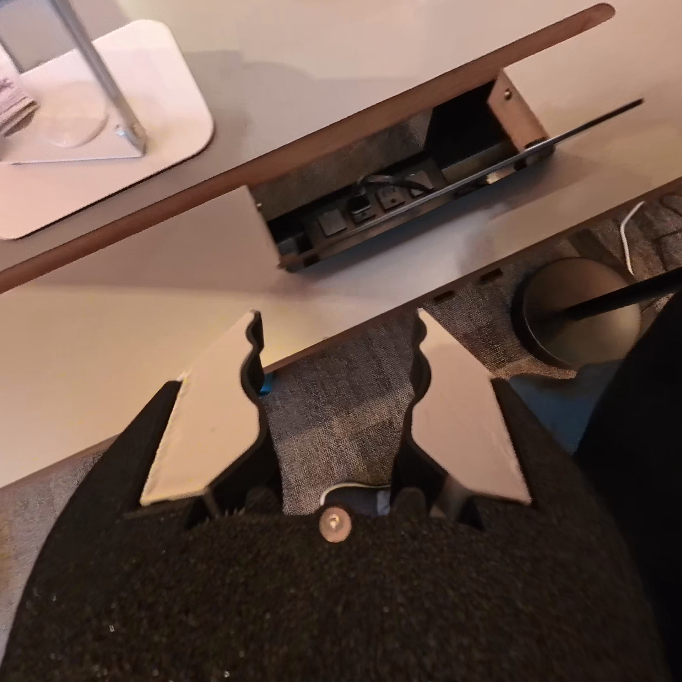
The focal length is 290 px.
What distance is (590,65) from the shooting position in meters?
0.254

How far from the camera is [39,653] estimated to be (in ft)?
0.134

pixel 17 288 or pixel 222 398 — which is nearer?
pixel 222 398

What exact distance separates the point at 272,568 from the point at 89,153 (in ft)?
1.212

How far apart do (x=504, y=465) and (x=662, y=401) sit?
0.664 ft

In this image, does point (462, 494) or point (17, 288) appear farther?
point (17, 288)

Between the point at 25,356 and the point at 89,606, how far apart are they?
304 millimetres

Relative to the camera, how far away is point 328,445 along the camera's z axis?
984 mm

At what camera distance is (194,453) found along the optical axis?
0.068 metres

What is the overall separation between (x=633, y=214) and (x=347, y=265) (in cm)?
140.1

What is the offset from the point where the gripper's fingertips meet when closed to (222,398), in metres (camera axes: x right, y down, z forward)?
(-0.034, 0.032, -0.069)

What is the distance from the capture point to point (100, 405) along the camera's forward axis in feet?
0.764

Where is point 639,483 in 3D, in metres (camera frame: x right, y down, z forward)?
(0.180, 0.086, 0.173)

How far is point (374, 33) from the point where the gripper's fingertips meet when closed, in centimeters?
30.5

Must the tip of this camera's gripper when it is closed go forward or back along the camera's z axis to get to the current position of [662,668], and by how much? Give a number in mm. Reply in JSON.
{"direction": "back", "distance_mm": 111}

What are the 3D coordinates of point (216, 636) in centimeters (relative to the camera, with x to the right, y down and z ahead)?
(-1.7, 4.1, 3.9)

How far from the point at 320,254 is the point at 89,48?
20.9cm

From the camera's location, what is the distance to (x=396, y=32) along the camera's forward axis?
0.890 ft

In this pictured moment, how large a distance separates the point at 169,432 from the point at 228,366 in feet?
0.091

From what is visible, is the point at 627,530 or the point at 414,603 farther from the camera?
the point at 627,530

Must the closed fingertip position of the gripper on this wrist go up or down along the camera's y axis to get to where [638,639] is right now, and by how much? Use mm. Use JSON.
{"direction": "down", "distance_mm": 59}

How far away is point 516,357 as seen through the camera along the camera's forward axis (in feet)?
3.267

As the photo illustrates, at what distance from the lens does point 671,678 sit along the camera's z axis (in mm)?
135

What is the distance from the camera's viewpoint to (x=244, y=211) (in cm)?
25.2

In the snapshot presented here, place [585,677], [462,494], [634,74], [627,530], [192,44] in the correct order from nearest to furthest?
[585,677], [462,494], [627,530], [634,74], [192,44]

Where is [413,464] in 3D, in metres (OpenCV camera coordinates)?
(0.018, 0.031, 0.072)

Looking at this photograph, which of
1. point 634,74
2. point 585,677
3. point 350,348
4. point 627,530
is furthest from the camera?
point 350,348
